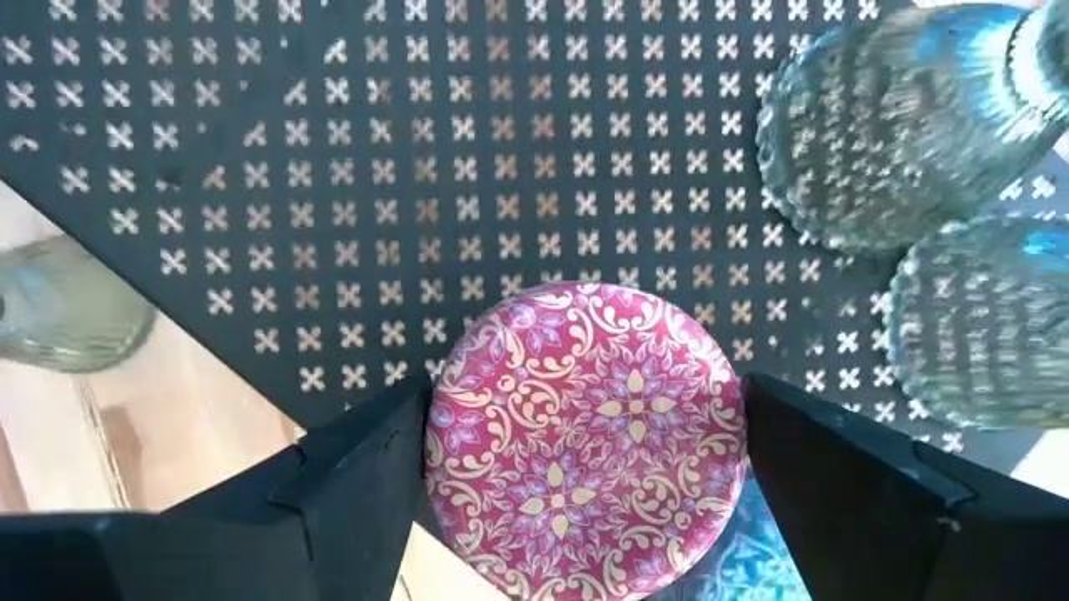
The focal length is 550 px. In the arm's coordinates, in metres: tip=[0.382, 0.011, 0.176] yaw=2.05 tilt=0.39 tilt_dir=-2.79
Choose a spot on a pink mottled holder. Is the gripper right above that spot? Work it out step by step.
Pink mottled holder: at (583, 438)
Where the gripper would land: (596, 397)
Offset right in the picture ≈ -0.004 m
Offset up in the picture ≈ -0.006 m
Picture right, in the arm's axes = (cos(yaw), sin(yaw)) = (cos(2.05), sin(2.05)) = (-0.461, 0.887)
Picture up, in the arm's axes = (-sin(yaw), cos(yaw)) = (-0.887, -0.461)
Move = offset right × picture right + offset up × picture up = -0.004 × (-0.461, 0.887) + (-0.006) × (-0.887, -0.461) = (0.007, -0.001) m
Target = tip + move = (0.382, 0.011) + (0.007, -0.001) = (0.389, 0.010) m
Length of the move = √(0.007² + (-0.001)²) = 0.007 m
Lined up (within 0.02 m)? 0.007 < 0.02, so yes
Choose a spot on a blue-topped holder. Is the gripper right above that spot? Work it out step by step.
Blue-topped holder: at (760, 543)
Where the gripper would land: (596, 397)
Offset right in the picture ≈ 0.038 m
Offset up in the picture ≈ -0.035 m
Picture right, in the arm's axes = (cos(yaw), sin(yaw)) = (cos(2.05), sin(2.05)) = (-0.461, 0.887)
Picture up, in the arm's axes = (-sin(yaw), cos(yaw)) = (-0.887, -0.461)
Move = offset right × picture right + offset up × picture up = 0.038 × (-0.461, 0.887) + (-0.035) × (-0.887, -0.461) = (0.014, 0.050) m
Target = tip + move = (0.382, 0.011) + (0.014, 0.050) = (0.396, 0.061) m
Length of the move = √(0.014² + 0.050²) = 0.052 m
Lined up (within 0.02 m)? 0.052 ≥ 0.02, so no
